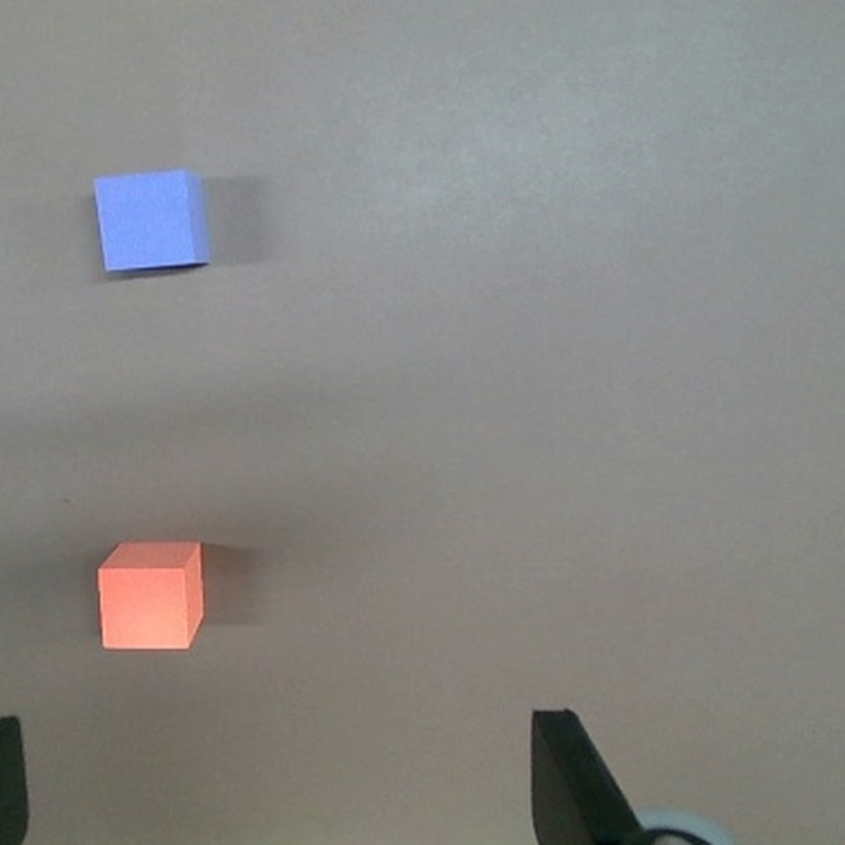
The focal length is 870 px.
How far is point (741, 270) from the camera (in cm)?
61.2
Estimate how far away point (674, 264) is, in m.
0.61
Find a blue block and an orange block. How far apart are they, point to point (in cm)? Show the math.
Blue block: at (148, 210), depth ≈ 56.5 cm
Orange block: at (148, 578), depth ≈ 61.0 cm
Difference in the image plane ≈ 25.0 cm
Depth difference = 61.0 − 56.5 = 4.5 cm
Total distance = √(difference in the image plane² + depth difference²) = √(25.0² + 4.5²) = 25.4 cm
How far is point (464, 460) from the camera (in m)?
0.65
